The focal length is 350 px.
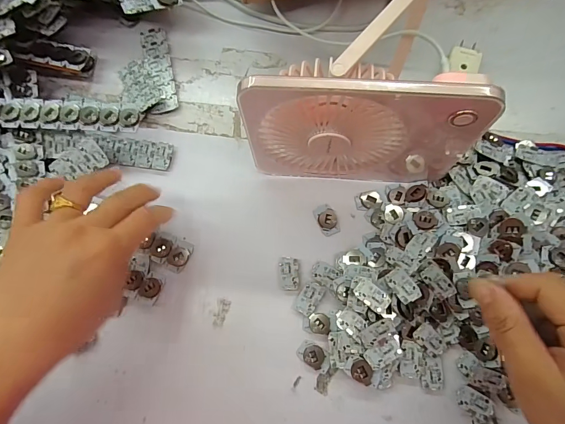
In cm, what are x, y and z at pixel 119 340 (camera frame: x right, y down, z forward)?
(-14.8, 11.8, 31.0)

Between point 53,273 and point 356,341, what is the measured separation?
0.228 meters

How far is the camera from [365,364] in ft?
0.916

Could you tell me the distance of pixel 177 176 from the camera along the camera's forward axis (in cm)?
35.7

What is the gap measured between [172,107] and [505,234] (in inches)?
13.71

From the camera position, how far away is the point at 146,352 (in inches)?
12.06

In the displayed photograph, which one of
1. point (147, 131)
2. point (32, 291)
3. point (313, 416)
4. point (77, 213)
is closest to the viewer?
point (32, 291)

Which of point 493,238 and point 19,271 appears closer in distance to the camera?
point 19,271

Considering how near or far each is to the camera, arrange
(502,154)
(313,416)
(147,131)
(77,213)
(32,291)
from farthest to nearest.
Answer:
1. (147,131)
2. (502,154)
3. (313,416)
4. (77,213)
5. (32,291)

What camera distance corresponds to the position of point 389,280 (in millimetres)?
293

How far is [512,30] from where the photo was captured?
1.296 feet

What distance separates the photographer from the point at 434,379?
0.282 m

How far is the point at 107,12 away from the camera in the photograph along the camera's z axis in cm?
41.9

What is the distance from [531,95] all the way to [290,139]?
274 millimetres

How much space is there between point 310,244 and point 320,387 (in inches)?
4.94

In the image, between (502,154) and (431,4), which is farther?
(431,4)

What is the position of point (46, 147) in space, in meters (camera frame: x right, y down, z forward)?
(-0.231, -0.062, 0.346)

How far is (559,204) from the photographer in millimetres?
306

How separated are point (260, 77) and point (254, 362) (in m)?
0.233

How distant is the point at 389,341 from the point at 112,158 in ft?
1.047

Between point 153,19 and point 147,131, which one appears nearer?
point 147,131

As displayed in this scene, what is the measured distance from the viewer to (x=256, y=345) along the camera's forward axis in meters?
0.305

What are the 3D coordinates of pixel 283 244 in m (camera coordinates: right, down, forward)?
(0.001, 0.032, 0.327)
